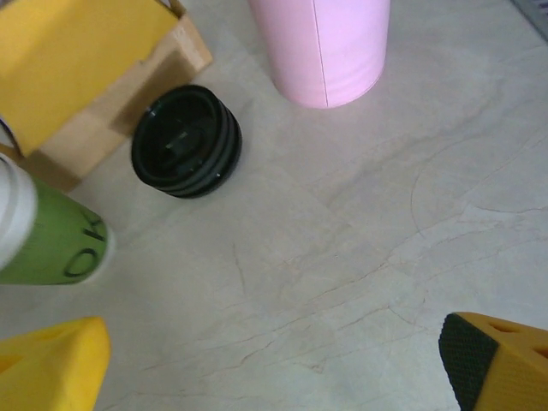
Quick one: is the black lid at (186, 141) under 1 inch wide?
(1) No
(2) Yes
1

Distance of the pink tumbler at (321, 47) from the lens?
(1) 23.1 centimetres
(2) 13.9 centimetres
1

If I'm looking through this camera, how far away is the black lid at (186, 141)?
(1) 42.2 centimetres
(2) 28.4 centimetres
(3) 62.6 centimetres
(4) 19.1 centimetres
2

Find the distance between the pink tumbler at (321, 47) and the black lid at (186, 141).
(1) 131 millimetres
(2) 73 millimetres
1

